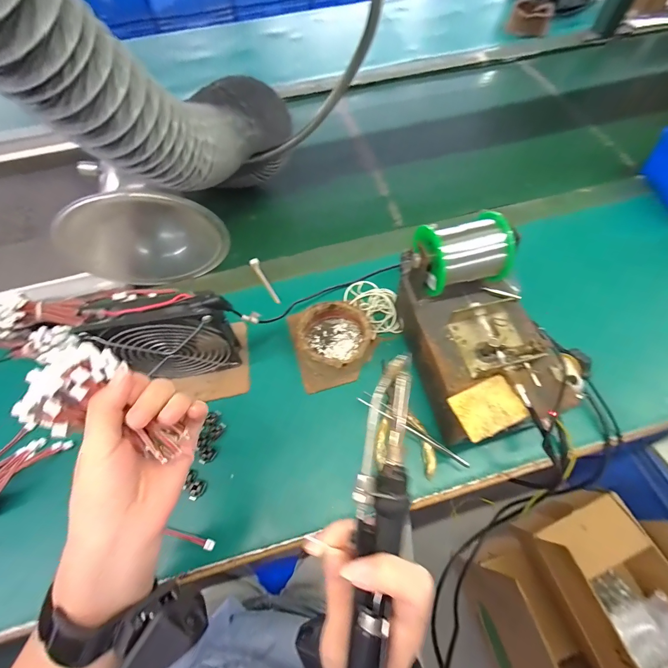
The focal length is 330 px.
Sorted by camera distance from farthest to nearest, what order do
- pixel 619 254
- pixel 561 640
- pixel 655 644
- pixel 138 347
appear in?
pixel 561 640, pixel 655 644, pixel 619 254, pixel 138 347

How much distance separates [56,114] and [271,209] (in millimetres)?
299

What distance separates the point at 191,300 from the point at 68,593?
8.35 inches

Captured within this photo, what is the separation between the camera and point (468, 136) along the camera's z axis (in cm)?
70.8

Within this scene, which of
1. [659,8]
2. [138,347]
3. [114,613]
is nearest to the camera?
[114,613]

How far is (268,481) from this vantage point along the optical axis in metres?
0.38

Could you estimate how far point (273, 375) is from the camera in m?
0.39

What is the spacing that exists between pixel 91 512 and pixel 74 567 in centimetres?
3.7

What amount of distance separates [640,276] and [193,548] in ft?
2.23

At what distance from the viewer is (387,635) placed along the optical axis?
0.572 ft

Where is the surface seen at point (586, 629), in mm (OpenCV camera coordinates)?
(434, 507, 568)

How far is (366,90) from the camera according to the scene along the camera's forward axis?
68.6cm

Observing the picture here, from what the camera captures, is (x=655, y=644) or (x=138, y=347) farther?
(x=655, y=644)

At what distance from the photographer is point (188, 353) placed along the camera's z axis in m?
0.35

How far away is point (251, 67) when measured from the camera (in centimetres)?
80.4

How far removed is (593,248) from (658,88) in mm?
485

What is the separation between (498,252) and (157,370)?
0.37 metres

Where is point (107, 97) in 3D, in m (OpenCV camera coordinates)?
(-0.167, -0.175, 0.245)

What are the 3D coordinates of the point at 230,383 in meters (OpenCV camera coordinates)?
(-0.121, 0.058, 0.390)

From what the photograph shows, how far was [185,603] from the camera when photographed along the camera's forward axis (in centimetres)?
22.1

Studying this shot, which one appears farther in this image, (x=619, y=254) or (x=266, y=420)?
(x=619, y=254)

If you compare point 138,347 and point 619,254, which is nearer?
point 138,347

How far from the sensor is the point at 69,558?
200 mm
